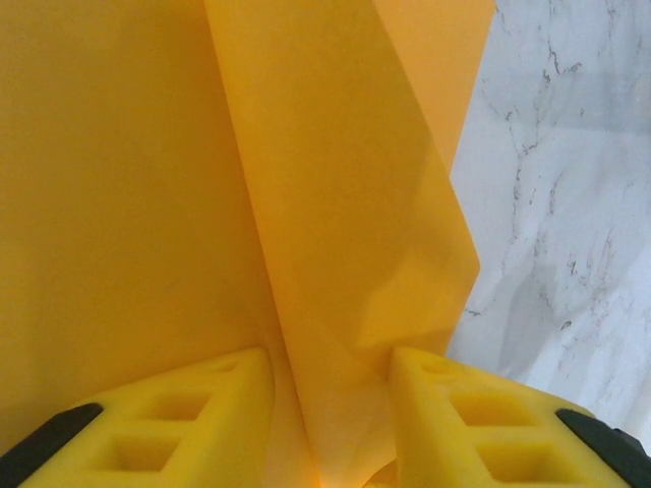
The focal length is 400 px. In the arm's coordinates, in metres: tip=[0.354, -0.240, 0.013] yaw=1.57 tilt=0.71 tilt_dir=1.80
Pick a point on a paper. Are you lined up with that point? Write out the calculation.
Paper: at (336, 203)
Spot straight below the gripper: (328, 366)
Error right in the image ≈ 0.000 m
Error up in the image ≈ 0.040 m
Image right, in the arm's axes = (cos(yaw), sin(yaw)) = (cos(1.57), sin(1.57)) = (0.001, 1.000)
Image up, in the arm's axes = (-sin(yaw), cos(yaw)) = (-1.000, 0.001)
Move = error right × image right + error up × image up = 0.000 × (0.001, 1.000) + 0.040 × (-1.000, 0.001) = (-0.040, 0.000) m
Goal = tip + move = (0.354, -0.240) + (-0.040, 0.000) = (0.314, -0.240) m
Distance to move = √((-0.040)² + 0.000²) = 0.040 m
Lined up (within 0.02 m)? 0.040 ≥ 0.02, so no
